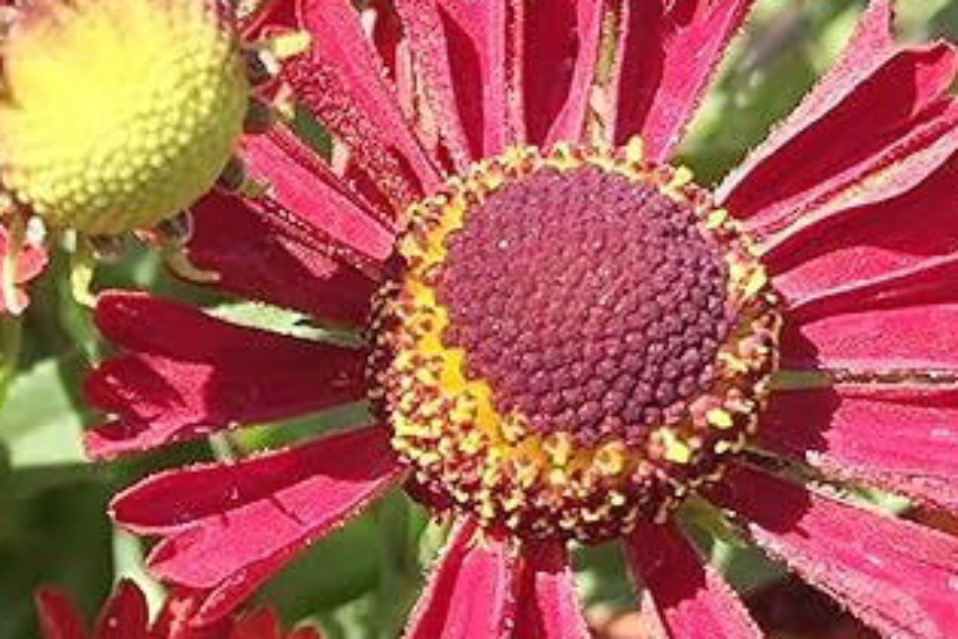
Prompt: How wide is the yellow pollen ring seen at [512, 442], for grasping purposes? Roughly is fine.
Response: Maybe 2cm.

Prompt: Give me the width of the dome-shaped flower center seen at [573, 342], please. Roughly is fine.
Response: Maybe 2cm.

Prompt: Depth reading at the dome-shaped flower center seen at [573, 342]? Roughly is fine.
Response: Approximately 18cm.

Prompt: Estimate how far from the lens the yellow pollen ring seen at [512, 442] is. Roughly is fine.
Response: It's about 19cm away.

